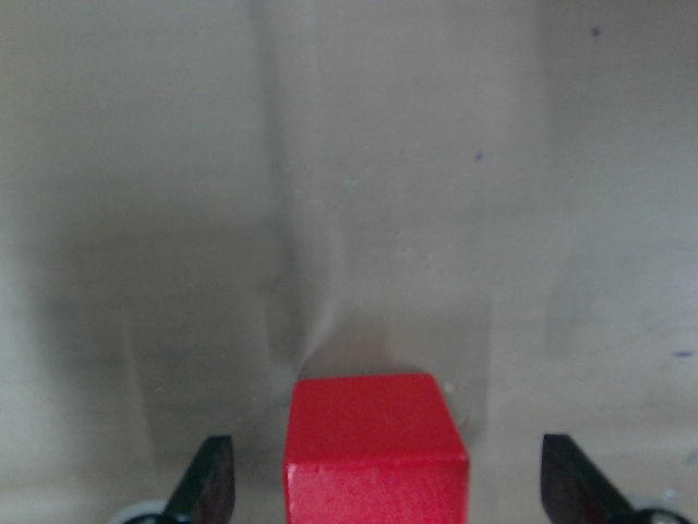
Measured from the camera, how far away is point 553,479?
136mm

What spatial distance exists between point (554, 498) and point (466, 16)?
13.7 cm

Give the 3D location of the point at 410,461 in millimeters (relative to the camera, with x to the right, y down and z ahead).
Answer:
(18, 62, 158)

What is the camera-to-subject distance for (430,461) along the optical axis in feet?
0.519

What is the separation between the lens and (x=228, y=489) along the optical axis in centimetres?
14.0

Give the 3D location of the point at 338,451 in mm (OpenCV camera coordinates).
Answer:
(-4, 60, 162)

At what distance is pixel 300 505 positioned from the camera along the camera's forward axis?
16.1 centimetres

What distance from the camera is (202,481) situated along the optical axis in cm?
12.0

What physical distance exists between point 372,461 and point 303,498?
0.082 feet

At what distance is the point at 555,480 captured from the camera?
13.4cm

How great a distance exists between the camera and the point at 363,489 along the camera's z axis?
0.159 meters

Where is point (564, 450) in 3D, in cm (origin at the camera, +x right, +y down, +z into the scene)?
(5.6, 4.9, 13.3)

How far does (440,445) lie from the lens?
163 millimetres

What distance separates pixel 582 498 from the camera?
0.119m
